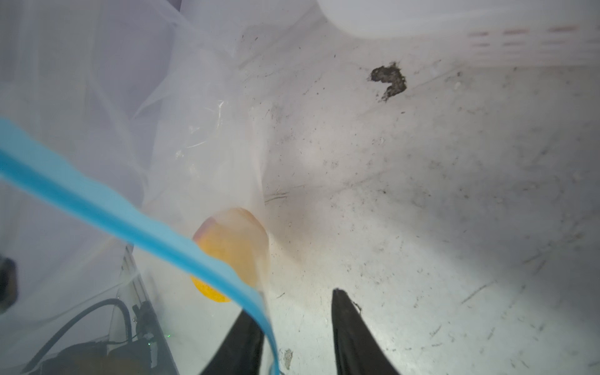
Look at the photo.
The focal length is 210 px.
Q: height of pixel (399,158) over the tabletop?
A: 0.0 cm
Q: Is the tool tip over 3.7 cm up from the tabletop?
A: yes
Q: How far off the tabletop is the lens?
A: 16.2 cm
